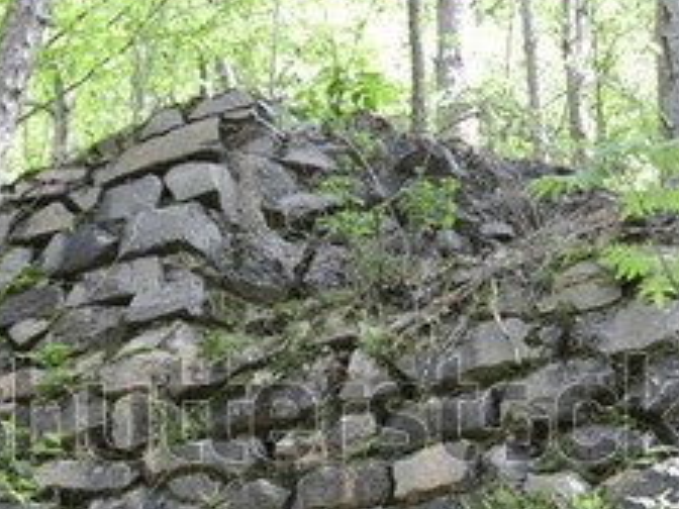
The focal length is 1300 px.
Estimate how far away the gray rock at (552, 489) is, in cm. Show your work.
Opposite edges: (524, 490), (589, 485)
Actual span ≈ 21.6 cm
Apparent span = √((589 − 524)² + (490 − 485)²) = 65 px
Distance from the camera = focal length × actual span / apparent span = 1300 × 21.6 / 65 = 432.0 cm
